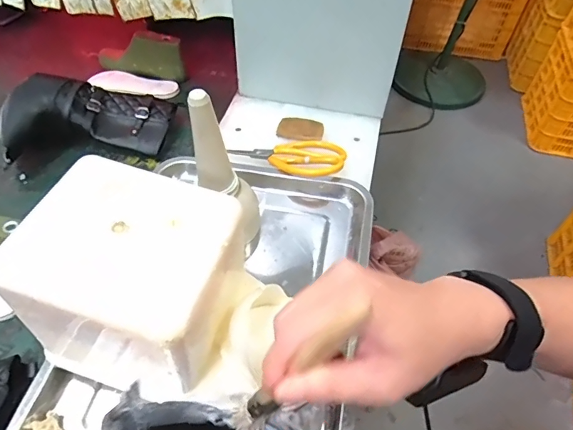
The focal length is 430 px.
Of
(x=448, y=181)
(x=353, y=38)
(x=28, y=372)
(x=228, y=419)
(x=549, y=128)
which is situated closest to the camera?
(x=228, y=419)

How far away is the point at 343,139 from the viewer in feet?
2.167

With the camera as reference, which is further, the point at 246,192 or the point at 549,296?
the point at 246,192

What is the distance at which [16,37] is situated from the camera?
89.2cm

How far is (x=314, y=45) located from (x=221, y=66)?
26.2 centimetres

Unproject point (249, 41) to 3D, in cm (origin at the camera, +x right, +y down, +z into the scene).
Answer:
(-5.7, -26.3, 64.4)

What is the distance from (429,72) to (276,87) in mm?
1724

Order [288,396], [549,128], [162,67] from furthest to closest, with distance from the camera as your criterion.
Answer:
1. [549,128]
2. [162,67]
3. [288,396]

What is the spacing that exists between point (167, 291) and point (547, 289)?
0.831 ft

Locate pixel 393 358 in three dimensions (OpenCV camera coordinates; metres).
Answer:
(0.052, 0.070, 0.206)

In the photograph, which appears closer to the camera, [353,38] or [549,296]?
[549,296]

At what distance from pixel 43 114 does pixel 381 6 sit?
19.69 inches

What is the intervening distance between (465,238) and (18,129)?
1.486 metres

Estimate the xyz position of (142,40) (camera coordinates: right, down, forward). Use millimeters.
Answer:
(-258, -314, 766)

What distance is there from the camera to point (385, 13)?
0.578 meters

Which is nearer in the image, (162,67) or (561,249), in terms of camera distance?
(162,67)

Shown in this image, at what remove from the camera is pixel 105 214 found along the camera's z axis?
1.052 ft

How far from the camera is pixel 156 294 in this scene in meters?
0.291

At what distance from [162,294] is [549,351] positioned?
25.8 cm

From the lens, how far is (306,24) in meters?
0.625

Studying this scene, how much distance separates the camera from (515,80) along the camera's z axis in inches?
89.25

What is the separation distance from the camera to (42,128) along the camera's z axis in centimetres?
62.0

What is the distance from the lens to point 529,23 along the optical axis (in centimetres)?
224.5
